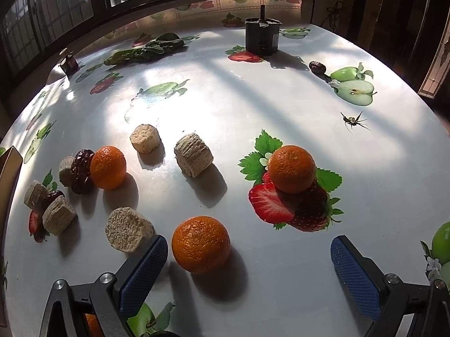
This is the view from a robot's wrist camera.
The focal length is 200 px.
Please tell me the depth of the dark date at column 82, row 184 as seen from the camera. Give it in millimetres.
126 mm
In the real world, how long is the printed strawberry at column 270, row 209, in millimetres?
33 mm
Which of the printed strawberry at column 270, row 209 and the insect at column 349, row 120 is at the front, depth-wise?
the printed strawberry
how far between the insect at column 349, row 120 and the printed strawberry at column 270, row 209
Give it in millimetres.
134 mm
